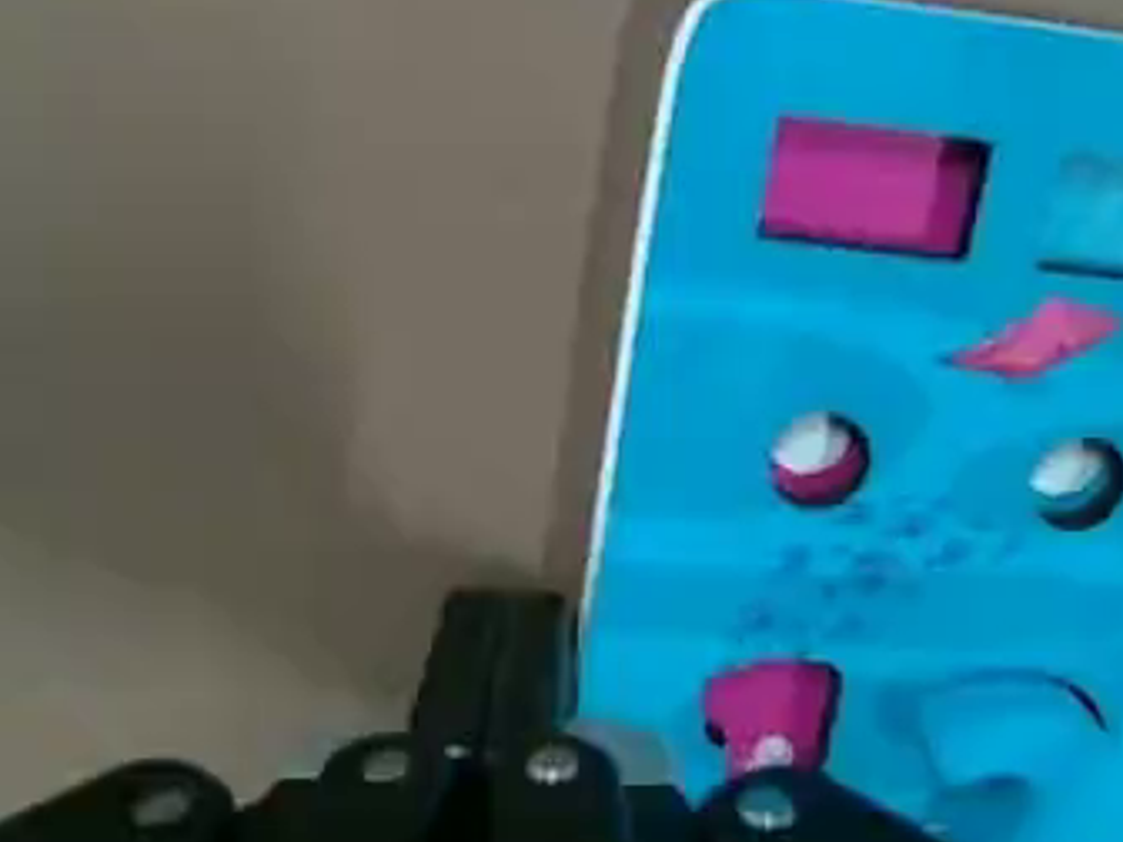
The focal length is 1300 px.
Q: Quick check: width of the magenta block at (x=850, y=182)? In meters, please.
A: 0.013
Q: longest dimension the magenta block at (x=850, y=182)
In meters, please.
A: 0.024
